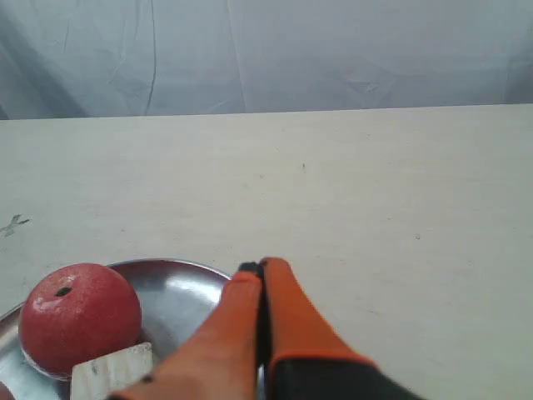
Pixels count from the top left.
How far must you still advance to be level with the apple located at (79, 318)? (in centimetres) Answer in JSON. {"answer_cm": 11.2}
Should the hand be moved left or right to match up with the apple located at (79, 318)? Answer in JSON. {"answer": "left"}
